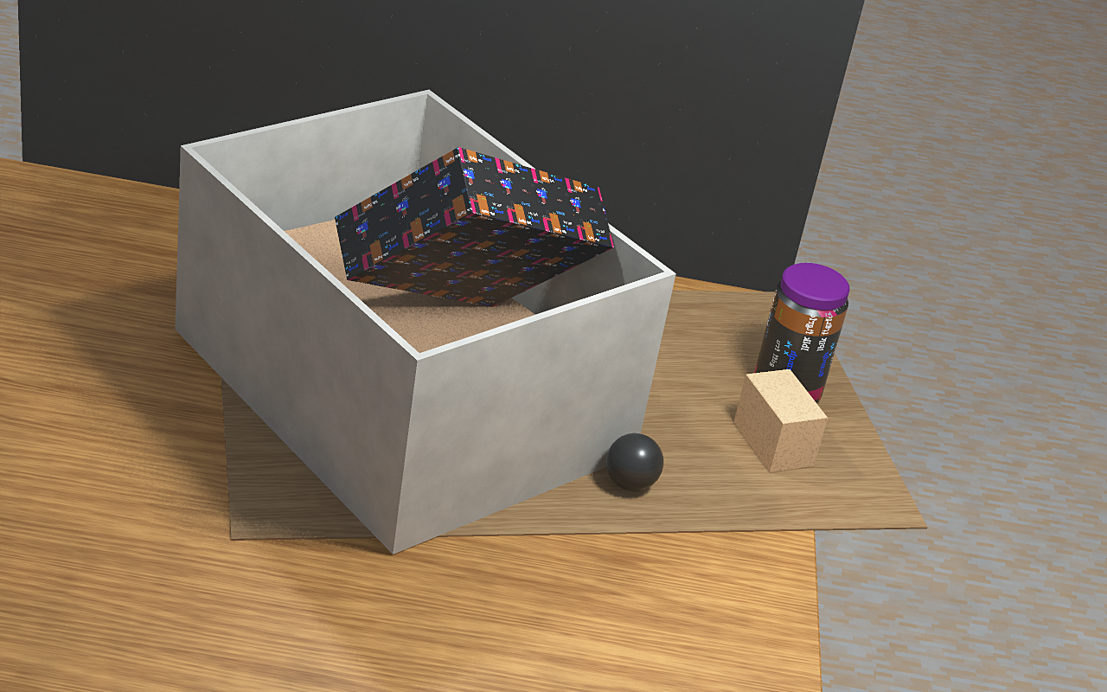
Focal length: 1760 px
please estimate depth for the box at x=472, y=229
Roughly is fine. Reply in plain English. Close to 157 cm.
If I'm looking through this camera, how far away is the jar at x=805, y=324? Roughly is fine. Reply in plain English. Approximately 182 cm.
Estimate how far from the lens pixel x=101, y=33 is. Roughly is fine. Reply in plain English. It's 221 cm away.
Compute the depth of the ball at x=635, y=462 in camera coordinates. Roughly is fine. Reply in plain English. That's 170 cm.
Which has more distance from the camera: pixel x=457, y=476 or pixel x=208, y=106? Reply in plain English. Pixel x=208, y=106 is farther.
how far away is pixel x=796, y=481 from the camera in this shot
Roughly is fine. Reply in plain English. It's 179 cm away.
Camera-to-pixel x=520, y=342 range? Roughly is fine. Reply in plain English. 156 cm from the camera.
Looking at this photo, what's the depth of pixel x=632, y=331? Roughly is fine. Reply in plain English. Close to 167 cm.
